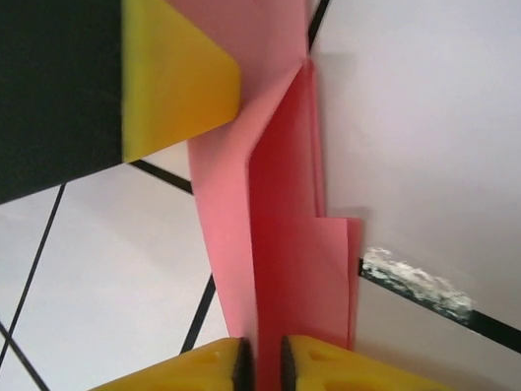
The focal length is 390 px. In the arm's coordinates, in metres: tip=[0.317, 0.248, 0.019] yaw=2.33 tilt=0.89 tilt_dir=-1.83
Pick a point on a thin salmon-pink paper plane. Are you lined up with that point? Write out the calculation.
Thin salmon-pink paper plane: pixel (284, 259)
Spot straight below the gripper: (271, 356)
Offset right in the image: about 0.004 m
Offset up in the image: about 0.023 m
Image right, in the arm's axes = (cos(yaw), sin(yaw)) = (cos(2.33), sin(2.33)) = (-0.688, 0.725)
Image up, in the arm's axes = (-sin(yaw), cos(yaw)) = (-0.725, -0.688)
Move = offset right * image right + offset up * image up = 0.004 * (-0.688, 0.725) + 0.023 * (-0.725, -0.688) = (-0.019, -0.013) m
Goal = tip + move = (0.317, 0.248) + (-0.019, -0.013) = (0.298, 0.235) m
Length of the move = sqrt((-0.019)^2 + (-0.013)^2) = 0.023 m
Lined up (within 0.02 m)? 0.023 >= 0.02, so no
